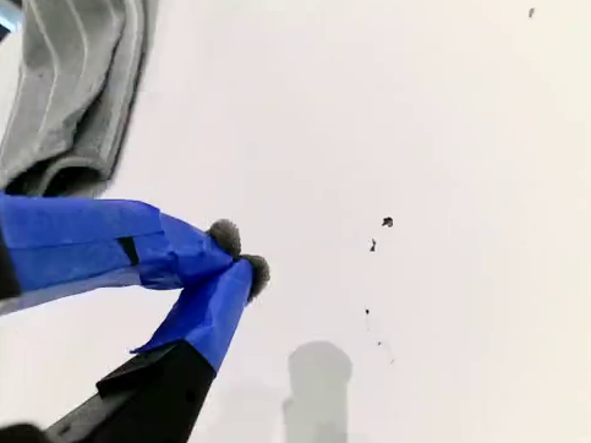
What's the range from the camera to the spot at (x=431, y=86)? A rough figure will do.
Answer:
Maybe 185mm.
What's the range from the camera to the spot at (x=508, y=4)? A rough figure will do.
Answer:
Maybe 181mm.
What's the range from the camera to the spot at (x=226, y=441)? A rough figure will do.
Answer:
Maybe 172mm.
